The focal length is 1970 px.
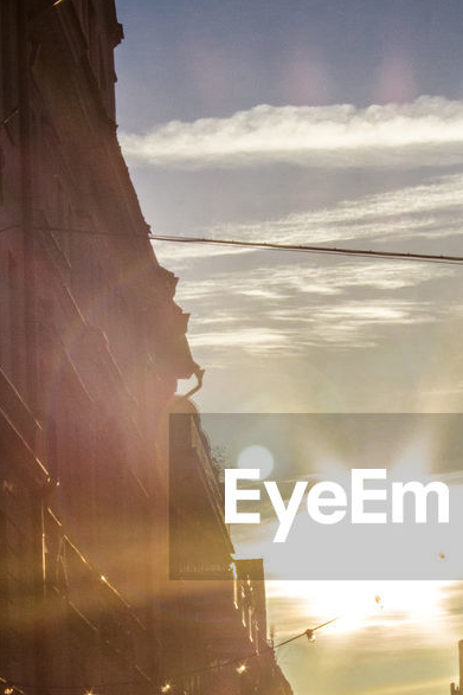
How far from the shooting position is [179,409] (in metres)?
53.4

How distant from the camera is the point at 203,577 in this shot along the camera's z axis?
183 ft

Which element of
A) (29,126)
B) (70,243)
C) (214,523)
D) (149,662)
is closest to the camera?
(29,126)

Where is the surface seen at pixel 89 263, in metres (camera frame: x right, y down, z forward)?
(-2.53, -1.49, 35.49)

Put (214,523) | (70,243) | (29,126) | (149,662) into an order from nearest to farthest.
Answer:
(29,126) → (70,243) → (149,662) → (214,523)

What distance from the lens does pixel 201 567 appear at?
57.0m

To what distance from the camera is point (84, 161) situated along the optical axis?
33.9m

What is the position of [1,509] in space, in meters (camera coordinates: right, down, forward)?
(-2.62, 1.85, 22.53)

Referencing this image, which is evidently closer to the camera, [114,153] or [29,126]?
[29,126]

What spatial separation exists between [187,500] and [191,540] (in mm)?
1891

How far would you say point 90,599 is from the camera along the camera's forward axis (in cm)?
3106

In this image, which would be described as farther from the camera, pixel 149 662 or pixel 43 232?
pixel 149 662

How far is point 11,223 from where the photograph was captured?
2502 centimetres

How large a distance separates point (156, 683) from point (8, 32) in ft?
63.5

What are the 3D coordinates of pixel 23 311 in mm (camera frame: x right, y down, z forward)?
(-2679, -450, 25597)

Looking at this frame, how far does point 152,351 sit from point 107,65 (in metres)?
9.17

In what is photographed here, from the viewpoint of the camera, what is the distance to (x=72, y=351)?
105 feet

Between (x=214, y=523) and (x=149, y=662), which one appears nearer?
(x=149, y=662)

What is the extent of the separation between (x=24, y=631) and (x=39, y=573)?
1365 millimetres

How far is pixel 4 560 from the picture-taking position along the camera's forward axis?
22442 millimetres

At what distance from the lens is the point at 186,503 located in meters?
54.7

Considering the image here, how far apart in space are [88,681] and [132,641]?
8.00m

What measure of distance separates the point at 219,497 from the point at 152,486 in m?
18.2
